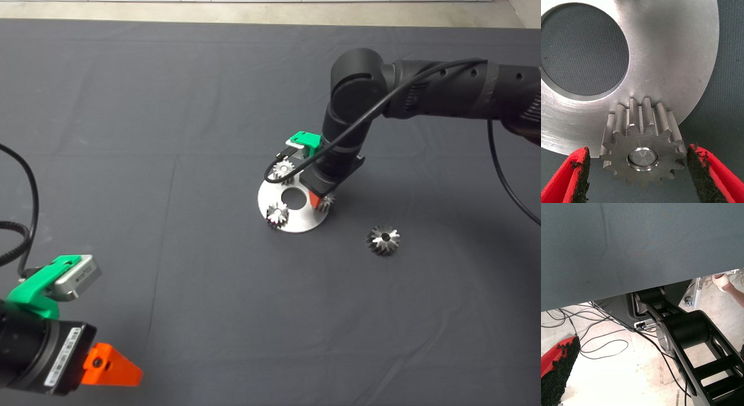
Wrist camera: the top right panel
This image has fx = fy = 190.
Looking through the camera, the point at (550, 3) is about 8 centimeters away.
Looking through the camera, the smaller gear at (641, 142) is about 9 centimeters away.
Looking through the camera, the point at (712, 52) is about 10 centimeters away.
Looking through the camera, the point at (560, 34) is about 10 centimeters away.
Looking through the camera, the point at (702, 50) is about 10 centimeters away.
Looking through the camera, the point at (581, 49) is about 10 centimeters away.
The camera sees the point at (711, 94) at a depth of 12 centimeters.
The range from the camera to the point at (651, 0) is 9 centimeters.
